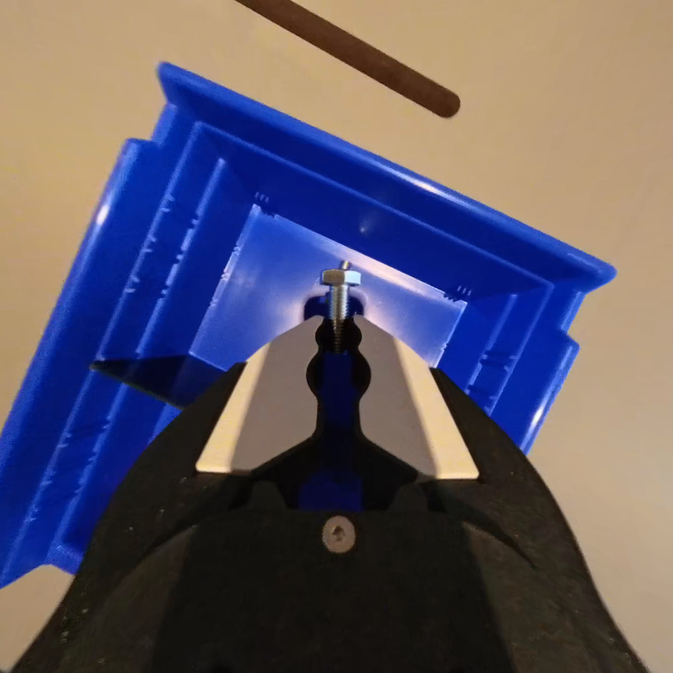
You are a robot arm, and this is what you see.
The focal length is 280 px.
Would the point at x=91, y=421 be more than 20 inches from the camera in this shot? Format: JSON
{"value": false}
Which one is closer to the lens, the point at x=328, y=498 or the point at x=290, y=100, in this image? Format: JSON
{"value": "point at x=328, y=498"}
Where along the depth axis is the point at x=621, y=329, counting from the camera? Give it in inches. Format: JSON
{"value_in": 9}
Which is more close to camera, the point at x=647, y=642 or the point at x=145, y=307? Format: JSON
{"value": "point at x=145, y=307"}
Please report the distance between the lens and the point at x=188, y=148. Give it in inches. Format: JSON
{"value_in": 6}
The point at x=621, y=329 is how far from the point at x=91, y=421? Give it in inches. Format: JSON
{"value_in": 15}
